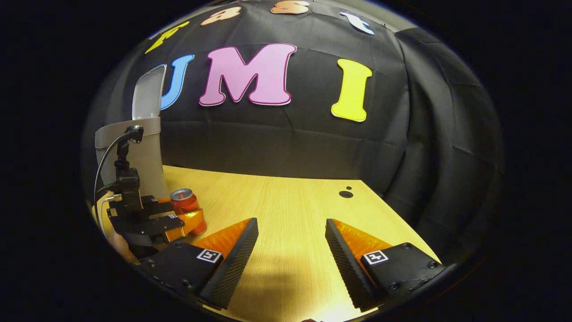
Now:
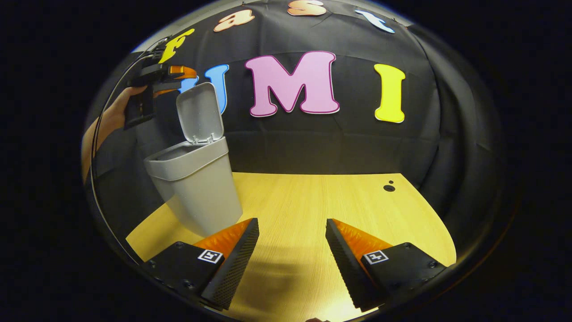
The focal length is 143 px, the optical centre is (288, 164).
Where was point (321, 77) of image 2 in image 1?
[276, 68]
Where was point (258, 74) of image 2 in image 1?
[216, 63]
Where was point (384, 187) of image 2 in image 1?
[340, 192]
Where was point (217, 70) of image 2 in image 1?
[183, 60]
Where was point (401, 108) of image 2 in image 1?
[363, 106]
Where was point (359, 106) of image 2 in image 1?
[314, 100]
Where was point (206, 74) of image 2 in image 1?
[173, 63]
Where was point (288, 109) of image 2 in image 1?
[236, 98]
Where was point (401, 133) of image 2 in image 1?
[362, 134]
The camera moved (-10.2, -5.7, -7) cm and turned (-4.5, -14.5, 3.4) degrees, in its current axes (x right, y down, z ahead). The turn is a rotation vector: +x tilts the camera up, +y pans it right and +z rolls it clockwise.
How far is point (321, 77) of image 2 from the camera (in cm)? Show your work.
In image 1: (276, 68)
Lens distortion: too large to triangulate
Depth ≈ 49.8 cm
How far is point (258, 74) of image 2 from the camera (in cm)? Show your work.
In image 1: (216, 63)
Lens distortion: too large to triangulate
Depth ≈ 51.2 cm
